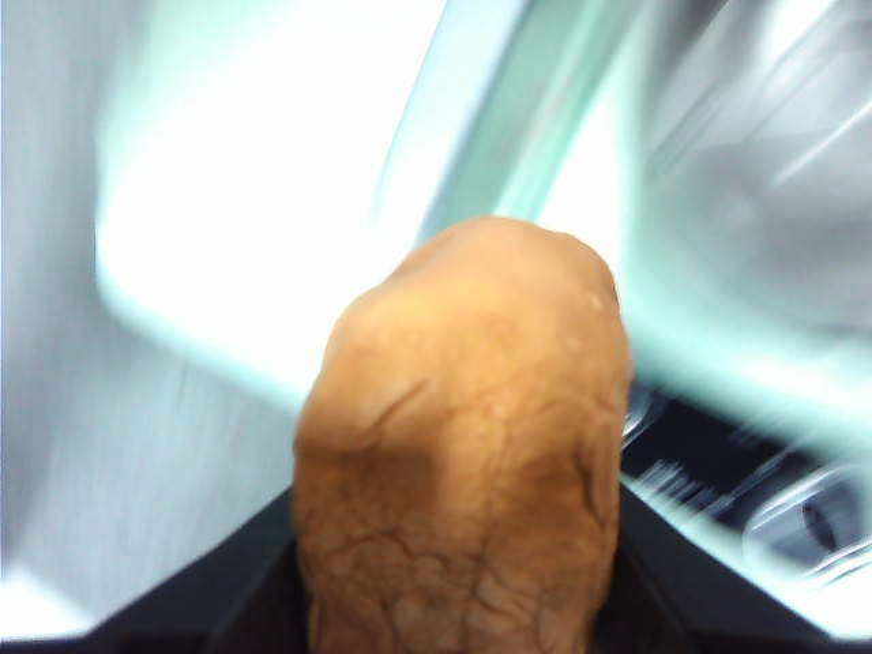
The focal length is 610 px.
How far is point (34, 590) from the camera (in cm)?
37.8
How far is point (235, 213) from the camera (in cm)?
24.0
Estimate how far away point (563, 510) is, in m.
0.079
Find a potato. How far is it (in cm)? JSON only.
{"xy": [465, 451], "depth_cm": 7.8}
